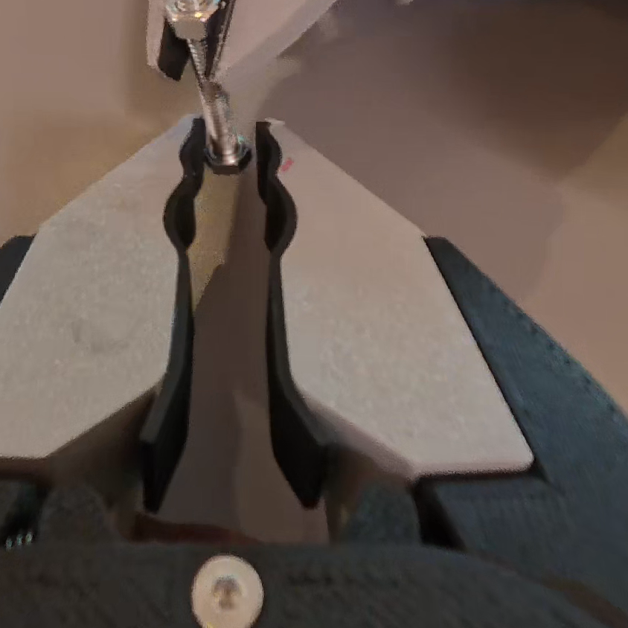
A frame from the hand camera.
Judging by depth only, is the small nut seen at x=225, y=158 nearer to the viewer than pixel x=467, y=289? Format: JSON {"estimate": false}
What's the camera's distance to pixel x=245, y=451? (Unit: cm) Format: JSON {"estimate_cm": 16.7}
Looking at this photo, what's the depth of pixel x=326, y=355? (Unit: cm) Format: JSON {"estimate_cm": 8.0}
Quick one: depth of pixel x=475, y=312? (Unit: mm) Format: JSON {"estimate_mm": 88}
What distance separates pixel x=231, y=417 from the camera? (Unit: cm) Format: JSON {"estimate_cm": 16.9}
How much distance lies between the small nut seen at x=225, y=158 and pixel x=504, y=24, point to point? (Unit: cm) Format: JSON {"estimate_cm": 16.4}
